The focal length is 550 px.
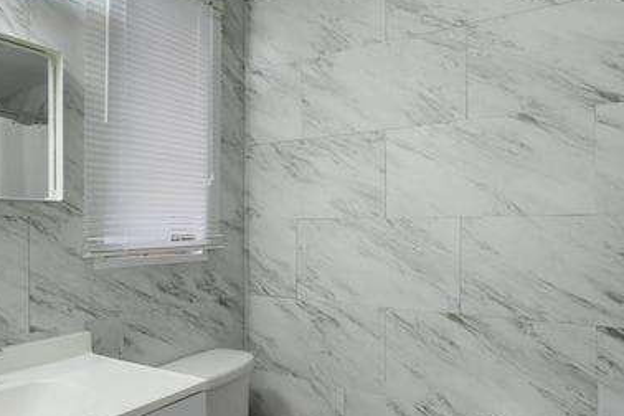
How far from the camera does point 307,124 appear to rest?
7.06 ft

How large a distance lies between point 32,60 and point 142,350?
970 millimetres

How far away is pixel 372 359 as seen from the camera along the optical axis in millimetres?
1976

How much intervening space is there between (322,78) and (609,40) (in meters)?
0.95

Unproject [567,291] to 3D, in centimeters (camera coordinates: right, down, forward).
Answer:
(76, 25, 169)

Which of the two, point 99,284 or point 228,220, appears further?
point 228,220

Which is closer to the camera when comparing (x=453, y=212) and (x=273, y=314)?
(x=453, y=212)

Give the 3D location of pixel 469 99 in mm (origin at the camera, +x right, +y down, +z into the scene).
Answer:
(513, -353, 1843)

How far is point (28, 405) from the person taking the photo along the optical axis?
132 cm

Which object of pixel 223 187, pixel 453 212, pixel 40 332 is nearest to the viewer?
pixel 40 332

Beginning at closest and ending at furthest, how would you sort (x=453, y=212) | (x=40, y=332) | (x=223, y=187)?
(x=40, y=332)
(x=453, y=212)
(x=223, y=187)

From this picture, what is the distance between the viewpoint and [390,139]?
77.7 inches

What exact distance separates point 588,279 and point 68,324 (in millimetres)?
1546

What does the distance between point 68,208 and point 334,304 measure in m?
1.00

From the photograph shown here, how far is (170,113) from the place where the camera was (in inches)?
77.0

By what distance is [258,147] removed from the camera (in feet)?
7.47

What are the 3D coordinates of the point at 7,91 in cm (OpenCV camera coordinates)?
(-82, -31, 144)

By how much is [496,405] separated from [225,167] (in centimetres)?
130

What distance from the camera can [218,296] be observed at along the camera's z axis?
214 cm

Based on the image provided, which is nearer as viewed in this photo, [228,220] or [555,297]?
[555,297]

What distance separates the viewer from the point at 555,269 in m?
1.70

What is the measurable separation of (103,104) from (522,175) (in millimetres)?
1335

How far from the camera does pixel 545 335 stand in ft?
5.60
